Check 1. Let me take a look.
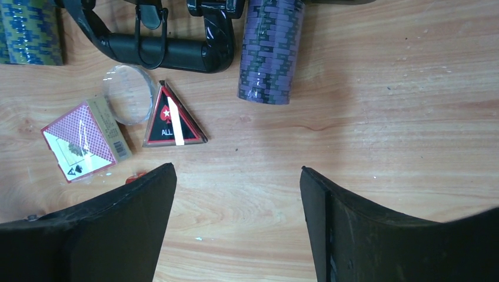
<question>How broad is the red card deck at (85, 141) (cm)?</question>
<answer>Around 6.3 centimetres.</answer>
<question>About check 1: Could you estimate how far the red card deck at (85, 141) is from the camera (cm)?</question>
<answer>Around 24.5 centimetres.</answer>
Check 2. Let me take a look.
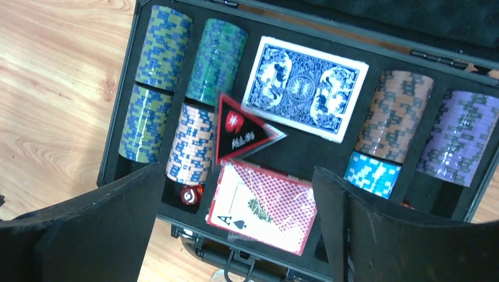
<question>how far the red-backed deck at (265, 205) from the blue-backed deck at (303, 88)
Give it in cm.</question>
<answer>Around 10.6 centimetres.</answer>
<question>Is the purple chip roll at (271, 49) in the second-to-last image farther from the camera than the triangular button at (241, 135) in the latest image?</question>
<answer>Nope.</answer>
